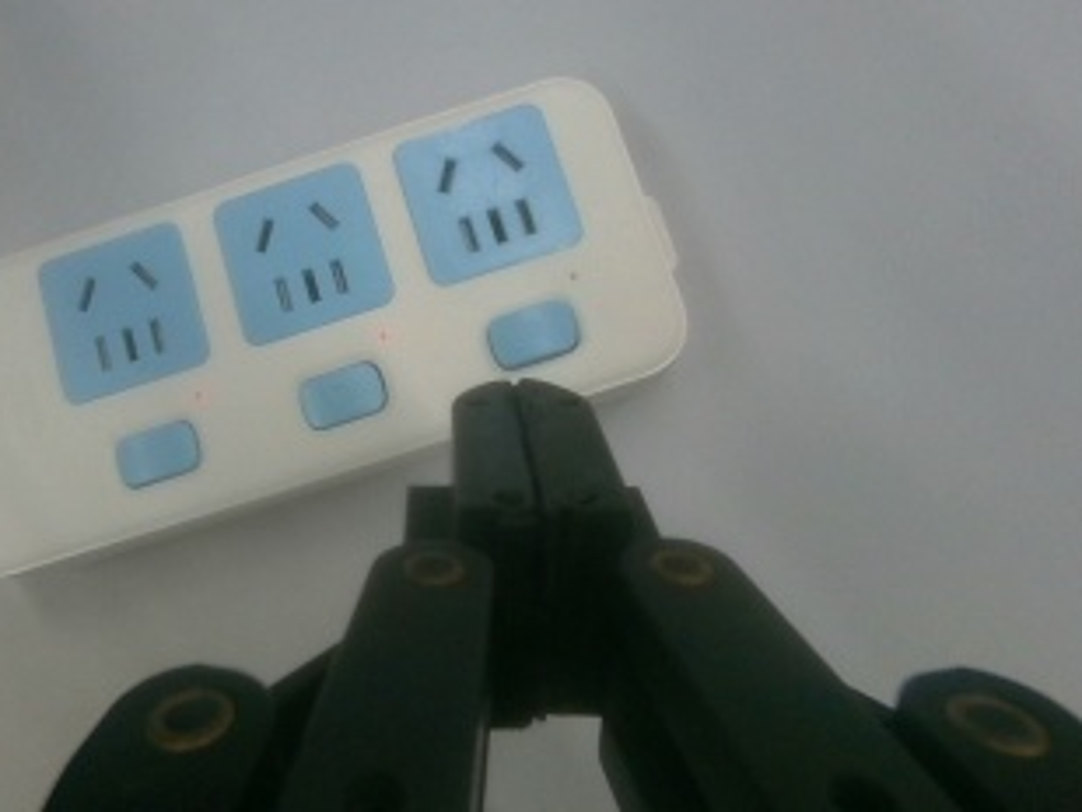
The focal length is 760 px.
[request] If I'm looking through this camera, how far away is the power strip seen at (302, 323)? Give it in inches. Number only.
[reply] 6.4
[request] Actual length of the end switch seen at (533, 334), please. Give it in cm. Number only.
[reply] 1.8
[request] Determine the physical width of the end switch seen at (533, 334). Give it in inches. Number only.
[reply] 0.5
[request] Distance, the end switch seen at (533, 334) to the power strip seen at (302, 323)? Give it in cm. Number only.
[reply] 4.9
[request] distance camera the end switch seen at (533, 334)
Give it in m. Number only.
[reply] 0.159
